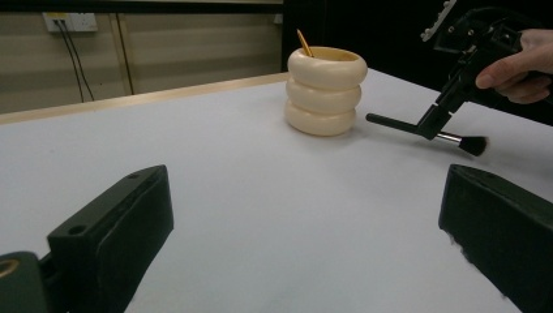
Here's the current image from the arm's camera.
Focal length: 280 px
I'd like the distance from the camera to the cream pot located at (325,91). The cream pot located at (325,91) is at a depth of 0.345 m.
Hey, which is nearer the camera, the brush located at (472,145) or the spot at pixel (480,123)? Comparing the brush located at (472,145) with the spot at pixel (480,123), the nearer to the camera is the brush located at (472,145).
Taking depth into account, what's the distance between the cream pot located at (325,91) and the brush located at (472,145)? The real-world distance between the cream pot located at (325,91) and the brush located at (472,145) is approximately 0.190 m.
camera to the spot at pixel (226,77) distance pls The spot at pixel (226,77) lies at roughly 1.725 m from the camera.
